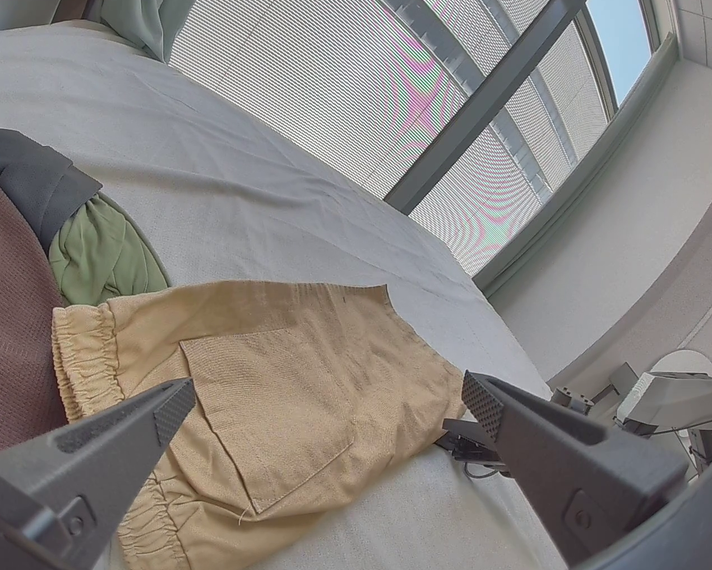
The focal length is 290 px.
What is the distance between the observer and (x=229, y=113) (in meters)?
0.721

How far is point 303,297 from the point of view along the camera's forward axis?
1.094 ft

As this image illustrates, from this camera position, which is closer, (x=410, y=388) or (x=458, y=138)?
(x=410, y=388)

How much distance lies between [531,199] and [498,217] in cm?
28.0

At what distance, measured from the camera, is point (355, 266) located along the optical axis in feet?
1.881

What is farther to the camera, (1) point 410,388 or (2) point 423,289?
(2) point 423,289

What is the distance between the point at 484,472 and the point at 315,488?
0.328 meters

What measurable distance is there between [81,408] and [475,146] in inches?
65.47

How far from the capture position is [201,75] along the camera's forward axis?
0.782 meters

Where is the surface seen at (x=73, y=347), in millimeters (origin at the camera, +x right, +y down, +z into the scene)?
(-138, 38, 105)

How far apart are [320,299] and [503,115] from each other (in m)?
1.509

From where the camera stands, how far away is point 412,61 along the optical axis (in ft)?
3.344

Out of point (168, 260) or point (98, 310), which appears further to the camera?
point (168, 260)

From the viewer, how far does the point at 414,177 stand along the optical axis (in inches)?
57.49

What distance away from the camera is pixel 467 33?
1003 mm

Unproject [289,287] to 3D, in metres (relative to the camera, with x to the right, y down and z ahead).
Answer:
(-0.070, 0.003, 0.303)

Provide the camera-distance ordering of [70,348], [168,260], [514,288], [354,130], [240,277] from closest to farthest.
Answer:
[70,348], [168,260], [240,277], [354,130], [514,288]

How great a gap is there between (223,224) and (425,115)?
4.170 feet

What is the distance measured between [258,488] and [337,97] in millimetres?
1259

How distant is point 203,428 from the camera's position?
0.514 ft

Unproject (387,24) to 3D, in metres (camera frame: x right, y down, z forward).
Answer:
(0.156, -1.014, 0.866)

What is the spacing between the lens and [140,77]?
465 millimetres

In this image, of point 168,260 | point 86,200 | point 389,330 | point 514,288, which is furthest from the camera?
point 514,288
